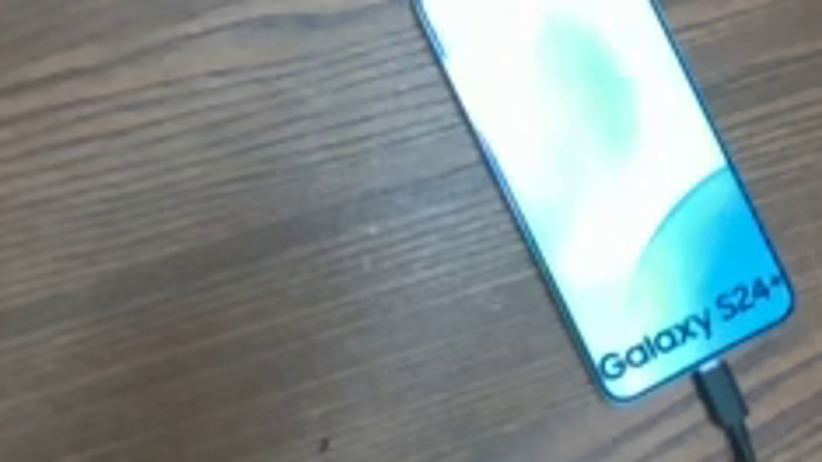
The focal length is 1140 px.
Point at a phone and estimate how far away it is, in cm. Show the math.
Pixel: (543, 22)
Edge pixels: (510, 195), (703, 104)
Size in the image = √((703 - 510)² + (195 - 104)²) = 213 px
Actual size ≈ 7.3 cm
Depth = focal length · actual size / size in the image = 1140 · 7.3 / 213 = 39.1 cm
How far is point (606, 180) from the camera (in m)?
0.385
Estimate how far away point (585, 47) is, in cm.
38.6
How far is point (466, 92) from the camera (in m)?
0.381
